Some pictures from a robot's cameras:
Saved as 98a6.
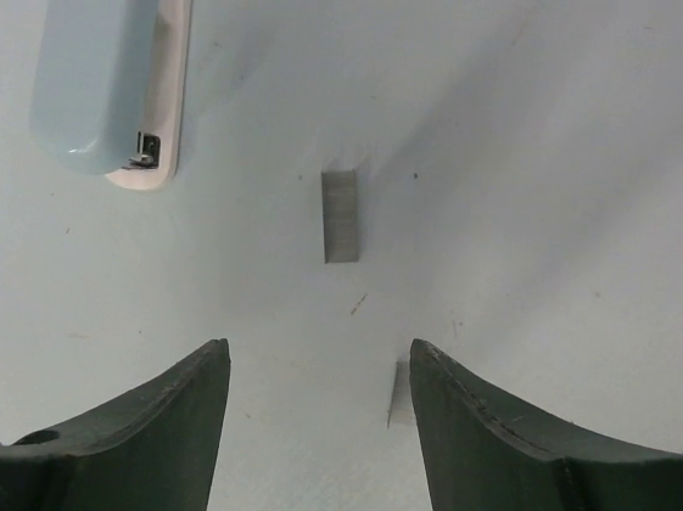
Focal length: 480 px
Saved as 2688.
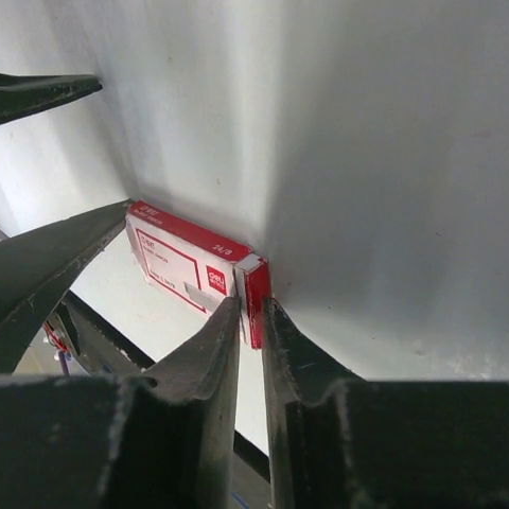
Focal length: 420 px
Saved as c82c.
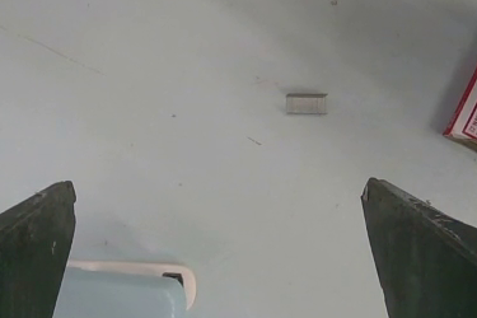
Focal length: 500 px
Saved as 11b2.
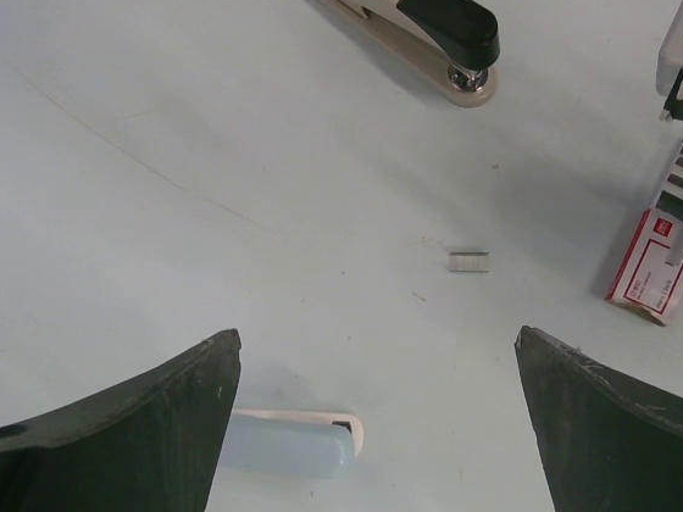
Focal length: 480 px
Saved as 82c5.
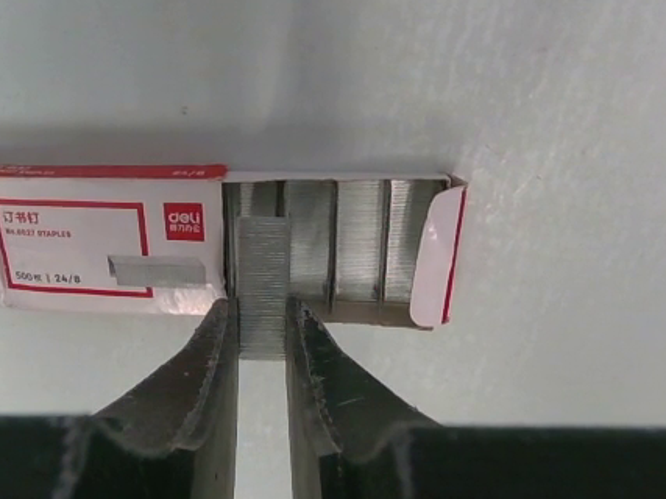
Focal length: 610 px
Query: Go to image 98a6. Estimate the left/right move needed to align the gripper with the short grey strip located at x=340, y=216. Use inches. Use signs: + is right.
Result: +0.3
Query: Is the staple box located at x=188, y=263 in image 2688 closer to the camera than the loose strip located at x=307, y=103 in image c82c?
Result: Yes
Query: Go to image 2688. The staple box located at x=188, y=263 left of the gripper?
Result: Yes
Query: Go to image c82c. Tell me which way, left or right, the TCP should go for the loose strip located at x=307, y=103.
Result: right
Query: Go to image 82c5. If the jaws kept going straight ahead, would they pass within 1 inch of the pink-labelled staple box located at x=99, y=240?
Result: No
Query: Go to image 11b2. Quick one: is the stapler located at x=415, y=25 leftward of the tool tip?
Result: No
